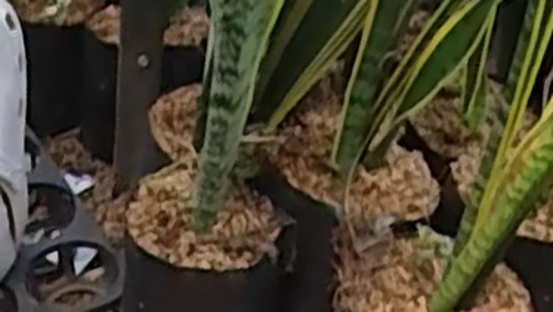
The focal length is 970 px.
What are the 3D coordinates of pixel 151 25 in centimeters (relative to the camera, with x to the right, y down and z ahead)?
(-13.0, -13.6, 100.0)

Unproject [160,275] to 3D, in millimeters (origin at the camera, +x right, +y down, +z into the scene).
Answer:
(-110, 114, 917)

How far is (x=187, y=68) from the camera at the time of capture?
1.044m

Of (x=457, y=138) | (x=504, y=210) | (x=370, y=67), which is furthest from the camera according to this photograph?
(x=457, y=138)

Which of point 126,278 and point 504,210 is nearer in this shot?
point 504,210

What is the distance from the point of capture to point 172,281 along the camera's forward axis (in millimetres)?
922

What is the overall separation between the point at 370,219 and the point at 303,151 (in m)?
0.094

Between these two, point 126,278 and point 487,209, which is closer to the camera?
point 487,209

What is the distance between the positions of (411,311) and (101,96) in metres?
0.536

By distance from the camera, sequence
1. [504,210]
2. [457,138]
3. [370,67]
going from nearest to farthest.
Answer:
[504,210]
[370,67]
[457,138]

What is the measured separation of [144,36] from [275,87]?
0.150 metres

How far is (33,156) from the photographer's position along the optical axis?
111.9 cm

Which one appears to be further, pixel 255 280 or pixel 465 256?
pixel 255 280

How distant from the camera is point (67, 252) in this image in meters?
1.032

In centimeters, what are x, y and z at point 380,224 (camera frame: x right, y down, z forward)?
(9.3, 6.1, 89.2)

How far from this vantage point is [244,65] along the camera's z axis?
29.87 inches

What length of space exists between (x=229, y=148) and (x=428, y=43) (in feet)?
0.680

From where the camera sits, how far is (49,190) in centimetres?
108.9

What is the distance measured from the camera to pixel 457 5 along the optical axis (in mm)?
869

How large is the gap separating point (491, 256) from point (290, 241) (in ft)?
0.646

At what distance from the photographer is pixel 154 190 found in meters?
0.904

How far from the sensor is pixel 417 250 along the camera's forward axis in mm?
864

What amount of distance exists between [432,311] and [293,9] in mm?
309
